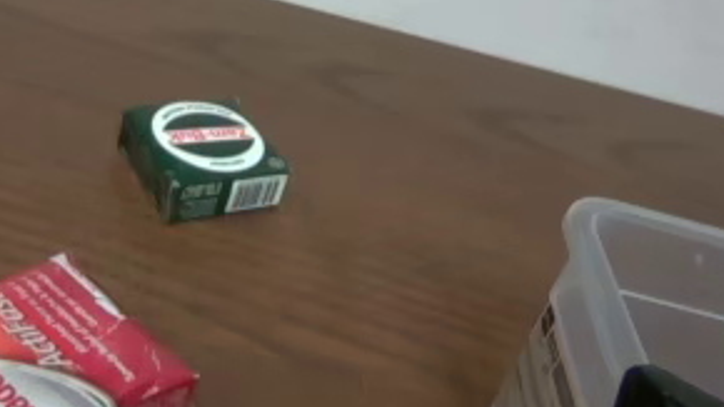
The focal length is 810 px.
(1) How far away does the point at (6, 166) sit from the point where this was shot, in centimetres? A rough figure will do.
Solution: 36 cm
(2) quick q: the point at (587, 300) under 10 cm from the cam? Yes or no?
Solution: no
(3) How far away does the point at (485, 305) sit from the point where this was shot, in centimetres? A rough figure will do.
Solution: 40 cm
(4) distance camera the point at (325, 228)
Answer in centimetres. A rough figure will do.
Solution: 41 cm
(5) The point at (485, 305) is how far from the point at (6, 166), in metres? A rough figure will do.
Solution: 0.24 m
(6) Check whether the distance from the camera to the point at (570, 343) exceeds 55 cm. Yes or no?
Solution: no
